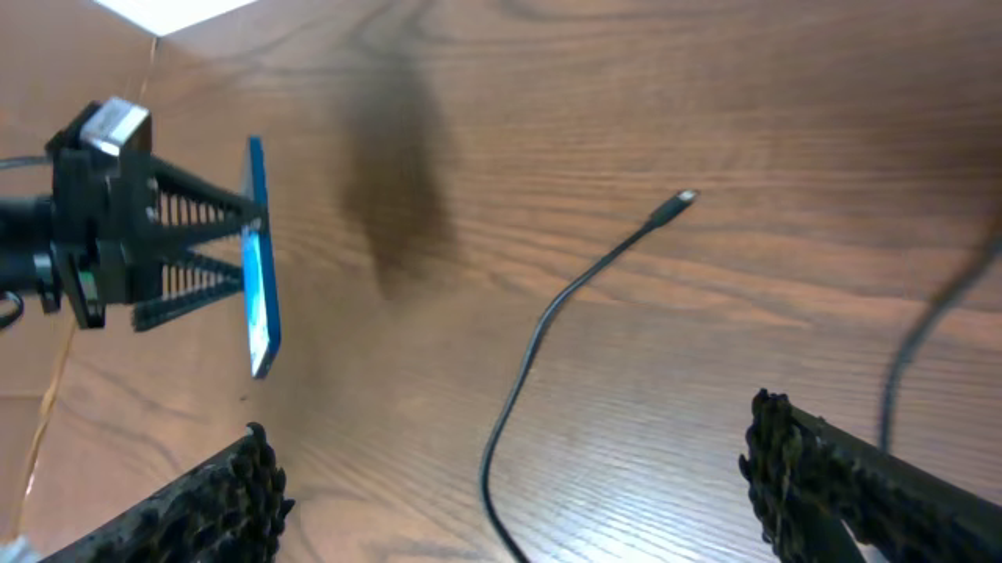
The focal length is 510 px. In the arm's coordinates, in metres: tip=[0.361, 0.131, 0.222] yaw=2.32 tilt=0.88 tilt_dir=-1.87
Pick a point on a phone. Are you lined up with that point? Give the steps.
Phone: pixel (255, 236)
Going straight down, the gripper lands at: (709, 449)
Error right in the image: about -0.229 m
Error up in the image: about 0.123 m
Image right, in the arm's axes = (cos(yaw), sin(yaw)) = (cos(2.32), sin(2.32)) = (-0.681, 0.732)
Image up, in the arm's axes = (-sin(yaw), cos(yaw)) = (-0.732, -0.681)
Move = error right * image right + error up * image up = -0.229 * (-0.681, 0.732) + 0.123 * (-0.732, -0.681) = (0.066, -0.251) m
New position = tip + move = (0.361, 0.131) + (0.066, -0.251) = (0.427, -0.120) m
Distance to move = sqrt(0.066^2 + (-0.251)^2) = 0.260 m
Lined up (within 0.02 m)? 0.260 >= 0.02, so no
